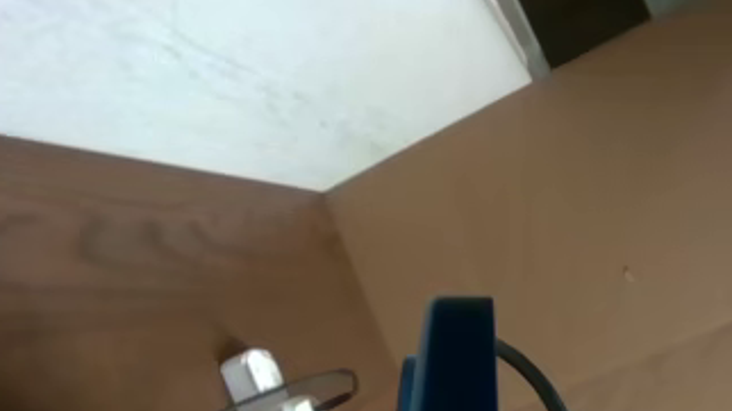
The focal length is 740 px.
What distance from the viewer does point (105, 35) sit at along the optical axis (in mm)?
517

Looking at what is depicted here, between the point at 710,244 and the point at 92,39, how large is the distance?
0.751 metres

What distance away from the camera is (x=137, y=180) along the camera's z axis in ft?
2.376

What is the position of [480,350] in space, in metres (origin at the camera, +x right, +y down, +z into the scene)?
(0.014, 0.018, 0.088)

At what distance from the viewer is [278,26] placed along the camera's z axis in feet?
1.962

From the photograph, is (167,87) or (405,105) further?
(405,105)

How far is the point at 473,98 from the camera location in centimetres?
99.7

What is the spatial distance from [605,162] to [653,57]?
0.149 metres

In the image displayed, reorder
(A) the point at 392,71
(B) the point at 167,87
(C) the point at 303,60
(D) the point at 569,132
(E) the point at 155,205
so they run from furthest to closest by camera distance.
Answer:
(D) the point at 569,132 > (A) the point at 392,71 > (E) the point at 155,205 > (C) the point at 303,60 > (B) the point at 167,87

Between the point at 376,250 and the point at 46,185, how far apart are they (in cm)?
55.2

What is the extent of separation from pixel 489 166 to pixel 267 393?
48.8 centimetres

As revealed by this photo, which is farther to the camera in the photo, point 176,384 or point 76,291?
point 176,384

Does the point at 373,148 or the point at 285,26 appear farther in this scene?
the point at 373,148

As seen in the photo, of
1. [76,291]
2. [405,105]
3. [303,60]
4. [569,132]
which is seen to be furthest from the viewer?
[569,132]

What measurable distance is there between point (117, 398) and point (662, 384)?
680 mm

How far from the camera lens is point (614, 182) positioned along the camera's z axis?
957mm

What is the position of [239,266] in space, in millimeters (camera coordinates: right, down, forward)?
(-134, 67, 819)

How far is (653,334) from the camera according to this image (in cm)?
92.6

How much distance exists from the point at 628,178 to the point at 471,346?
0.927 meters

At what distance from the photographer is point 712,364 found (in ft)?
2.943

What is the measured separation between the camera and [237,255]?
2.708ft

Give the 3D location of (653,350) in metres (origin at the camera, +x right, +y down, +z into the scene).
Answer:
(0.378, 0.190, 0.925)

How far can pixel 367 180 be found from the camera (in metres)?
1.099
